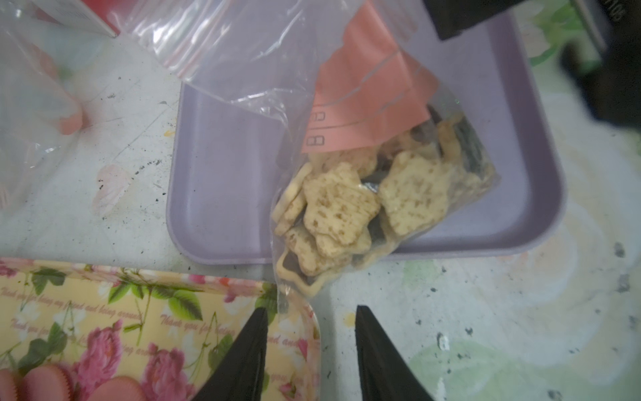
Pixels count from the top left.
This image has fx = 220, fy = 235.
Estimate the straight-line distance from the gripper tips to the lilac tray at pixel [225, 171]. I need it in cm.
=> 10.8
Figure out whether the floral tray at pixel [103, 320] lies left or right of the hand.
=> left
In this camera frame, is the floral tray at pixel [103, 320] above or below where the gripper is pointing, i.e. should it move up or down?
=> down
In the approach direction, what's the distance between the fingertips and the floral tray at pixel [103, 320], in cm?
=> 3.3
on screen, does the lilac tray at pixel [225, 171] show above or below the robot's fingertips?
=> above
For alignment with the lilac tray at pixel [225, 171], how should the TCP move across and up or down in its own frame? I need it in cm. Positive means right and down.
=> (-6.1, -3.0)
